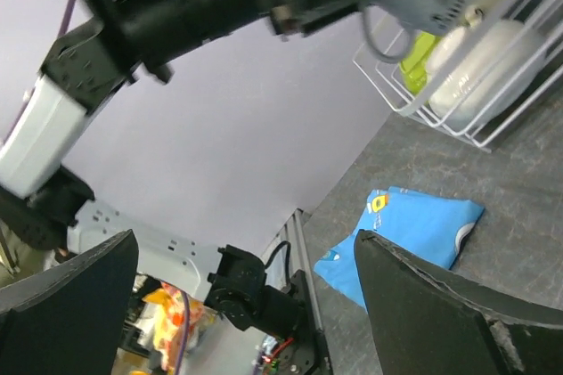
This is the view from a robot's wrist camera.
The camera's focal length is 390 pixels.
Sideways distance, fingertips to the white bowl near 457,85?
207 mm to the right.
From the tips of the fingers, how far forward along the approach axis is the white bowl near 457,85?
Around 240 mm to go.
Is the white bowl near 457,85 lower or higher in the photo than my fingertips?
In the photo, the white bowl near 457,85 appears higher than the fingertips.
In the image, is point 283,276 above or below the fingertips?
Point 283,276 appears below the fingertips in the image.
